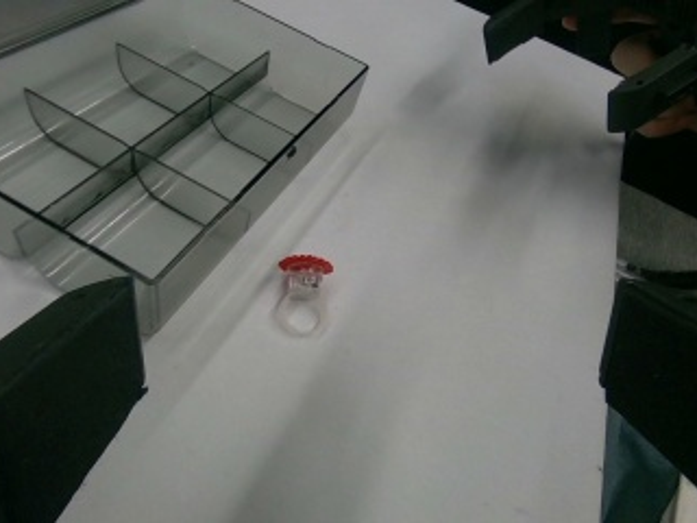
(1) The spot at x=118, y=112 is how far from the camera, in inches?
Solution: Roughly 9.9 in.
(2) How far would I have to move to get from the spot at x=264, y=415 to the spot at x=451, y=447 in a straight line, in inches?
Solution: Roughly 3.1 in.
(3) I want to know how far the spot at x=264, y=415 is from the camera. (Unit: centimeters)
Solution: Roughly 18.0 cm.
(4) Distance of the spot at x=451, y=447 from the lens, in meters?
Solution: Roughly 0.194 m.
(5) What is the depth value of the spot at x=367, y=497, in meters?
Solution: Roughly 0.173 m.
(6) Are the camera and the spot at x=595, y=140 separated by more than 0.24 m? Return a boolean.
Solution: True
